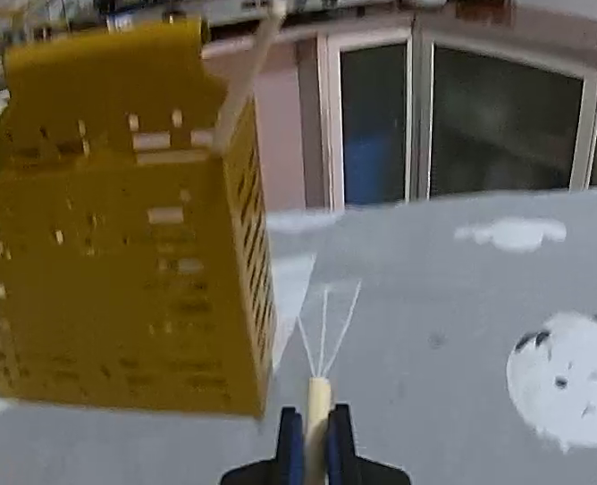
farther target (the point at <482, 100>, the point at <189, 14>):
the point at <482, 100>
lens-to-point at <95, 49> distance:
23.6 cm
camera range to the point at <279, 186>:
142.1 cm
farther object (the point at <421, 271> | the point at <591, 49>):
the point at <591, 49>
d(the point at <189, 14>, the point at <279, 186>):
50.8 cm
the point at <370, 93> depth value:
140.5 cm
